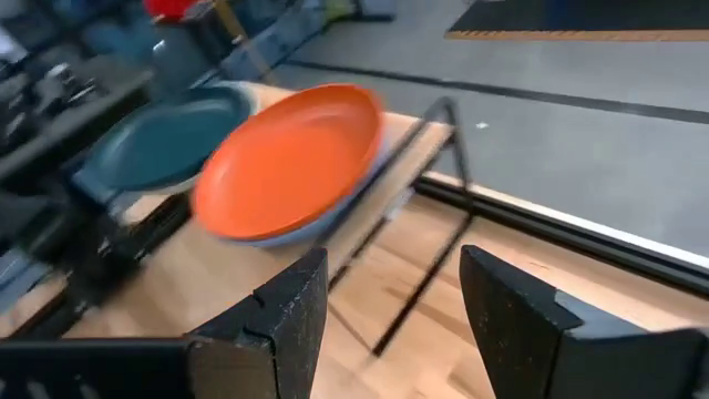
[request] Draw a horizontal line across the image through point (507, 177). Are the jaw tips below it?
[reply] yes
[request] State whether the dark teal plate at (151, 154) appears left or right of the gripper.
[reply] left
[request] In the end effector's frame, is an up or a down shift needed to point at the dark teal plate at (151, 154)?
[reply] down
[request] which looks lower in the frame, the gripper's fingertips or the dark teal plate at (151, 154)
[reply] the gripper's fingertips
